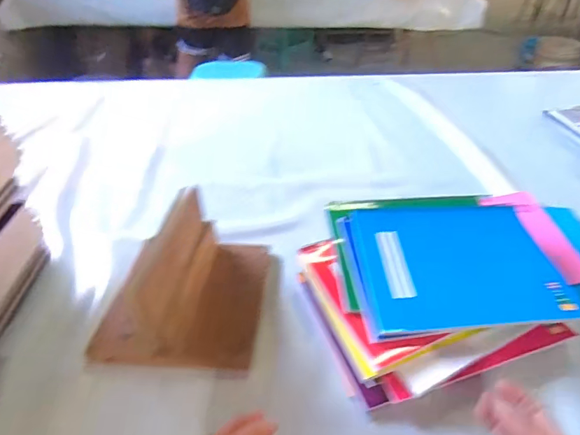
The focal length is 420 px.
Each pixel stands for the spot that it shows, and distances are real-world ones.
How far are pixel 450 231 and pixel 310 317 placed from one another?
23.4 centimetres

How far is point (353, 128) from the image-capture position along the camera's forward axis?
38.40 inches

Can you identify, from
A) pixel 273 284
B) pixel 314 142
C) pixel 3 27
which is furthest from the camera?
pixel 3 27

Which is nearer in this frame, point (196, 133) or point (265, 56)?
point (196, 133)

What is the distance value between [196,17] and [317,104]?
1327mm

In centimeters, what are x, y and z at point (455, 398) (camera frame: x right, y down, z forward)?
(18.9, 20.7, 47.8)

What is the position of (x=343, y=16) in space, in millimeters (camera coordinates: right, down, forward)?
(268, -1010, 2111)

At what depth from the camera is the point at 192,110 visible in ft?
3.42

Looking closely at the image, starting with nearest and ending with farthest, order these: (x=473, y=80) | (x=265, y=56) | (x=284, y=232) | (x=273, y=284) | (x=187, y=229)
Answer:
(x=187, y=229), (x=273, y=284), (x=284, y=232), (x=473, y=80), (x=265, y=56)

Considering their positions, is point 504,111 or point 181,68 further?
point 181,68

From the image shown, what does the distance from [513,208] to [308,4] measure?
1.84m

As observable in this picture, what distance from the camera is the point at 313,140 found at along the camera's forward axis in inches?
37.24

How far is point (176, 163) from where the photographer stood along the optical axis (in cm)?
86.5

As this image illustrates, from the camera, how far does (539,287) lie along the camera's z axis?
50.9 cm

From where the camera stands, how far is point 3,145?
1.711ft

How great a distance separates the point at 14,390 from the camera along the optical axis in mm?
484

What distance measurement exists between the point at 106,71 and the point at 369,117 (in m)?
1.99

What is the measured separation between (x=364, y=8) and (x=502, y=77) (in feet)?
3.95

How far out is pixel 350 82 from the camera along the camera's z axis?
3.725 feet

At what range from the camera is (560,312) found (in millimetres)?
487

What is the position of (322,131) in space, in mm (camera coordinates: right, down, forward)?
(76, -200, 973)

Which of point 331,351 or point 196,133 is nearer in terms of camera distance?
point 331,351

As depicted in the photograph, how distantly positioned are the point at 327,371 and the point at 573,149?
0.73 meters
